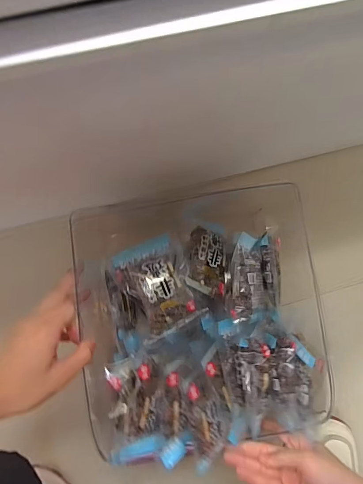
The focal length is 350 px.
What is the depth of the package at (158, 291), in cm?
42.1
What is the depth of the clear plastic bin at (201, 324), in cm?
42.2
